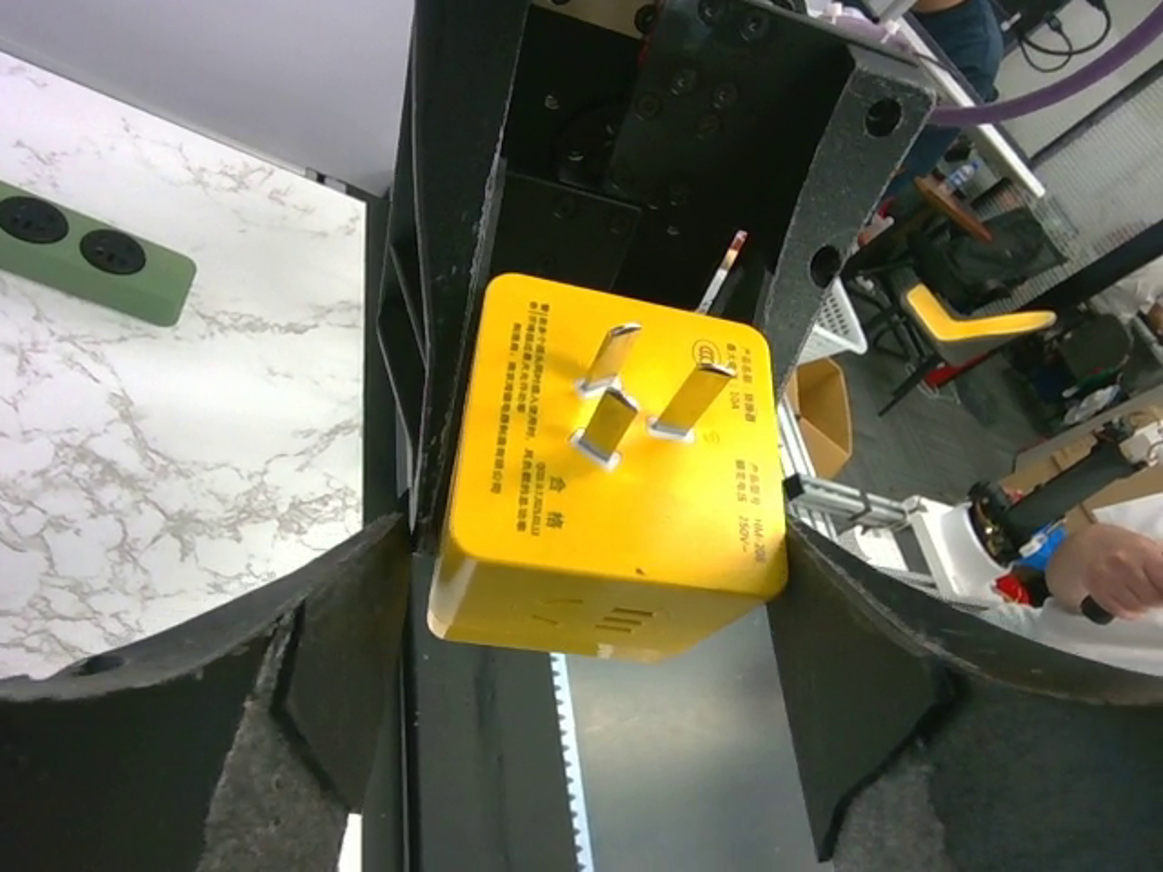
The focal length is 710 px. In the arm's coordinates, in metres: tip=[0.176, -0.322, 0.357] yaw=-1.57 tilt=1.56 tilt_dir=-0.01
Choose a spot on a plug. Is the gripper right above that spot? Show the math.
Plug: pixel (609, 516)
Spot straight below the gripper: (584, 527)
Gap right in the picture ≈ -0.012 m, ignoring height (the point only appears right of the landing spot because of the viewpoint)
Gap up in the picture ≈ -0.015 m
Picture right, in the arm's axes = (cos(yaw), sin(yaw)) = (cos(-1.57), sin(-1.57)) = (0.001, -1.000)
Picture up, in the arm's axes = (-sin(yaw), cos(yaw)) = (1.000, 0.001)
Move = gap right × picture right + gap up × picture up = -0.012 × (0.001, -1.000) + (-0.015) × (1.000, 0.001) = (-0.015, 0.012) m
New position = tip + move = (0.176, -0.322) + (-0.015, 0.012) = (0.161, -0.310) m
Length of the move = √((-0.015)² + 0.012²) = 0.019 m
Lined up (within 0.02 m)? 0.019 < 0.02, so yes
